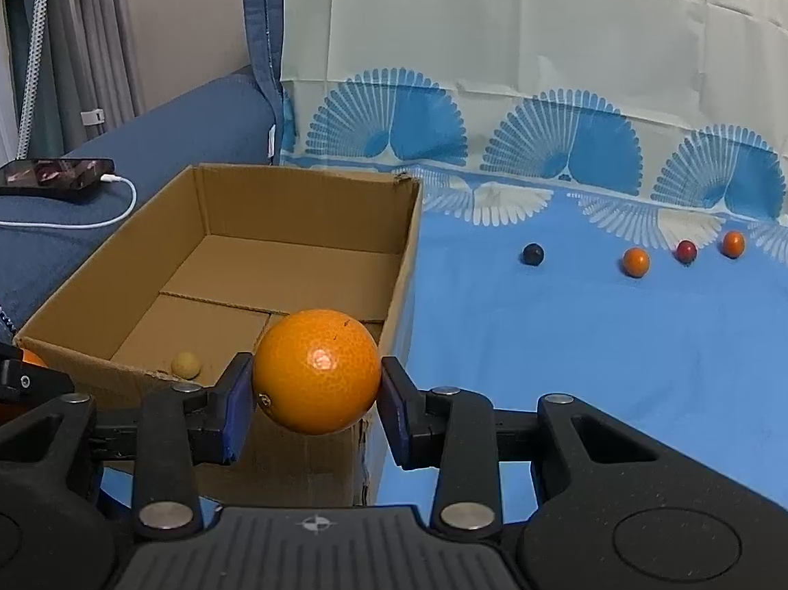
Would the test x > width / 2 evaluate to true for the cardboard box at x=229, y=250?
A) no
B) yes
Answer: A
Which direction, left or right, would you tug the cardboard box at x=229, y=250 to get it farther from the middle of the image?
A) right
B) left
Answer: B
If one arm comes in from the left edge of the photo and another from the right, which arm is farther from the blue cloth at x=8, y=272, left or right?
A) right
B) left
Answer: A
